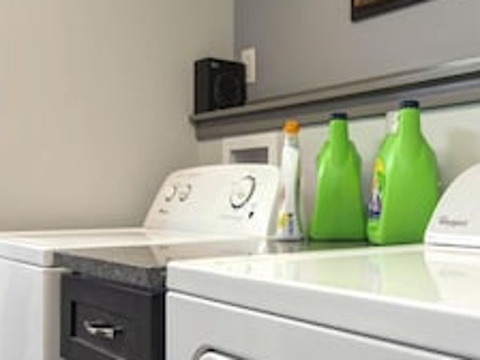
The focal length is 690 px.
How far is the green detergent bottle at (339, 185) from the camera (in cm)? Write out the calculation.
Endpoints: (336, 112), (335, 242)
Physical size ≈ 30.8 cm
Size in the image = sqrt((336 - 335)^2 + (242 - 112)^2) = 130 px
Depth = focal length * physical size / size in the image = 690 * 30.8 / 130 = 163.5 cm
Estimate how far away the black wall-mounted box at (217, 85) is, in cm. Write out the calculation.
Endpoints: (211, 56), (211, 112)
Physical size ≈ 18.2 cm
Size in the image = 112 - 56 = 56 px
Depth = focal length * physical size / size in the image = 690 * 18.2 / 56 = 224.2 cm
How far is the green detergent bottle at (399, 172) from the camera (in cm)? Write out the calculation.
Endpoints: (416, 100), (396, 244)
Physical size ≈ 31.1 cm
Size in the image = sqrt((416 - 396)^2 + (244 - 100)^2) = 145 px
Depth = focal length * physical size / size in the image = 690 * 31.1 / 145 = 148.0 cm
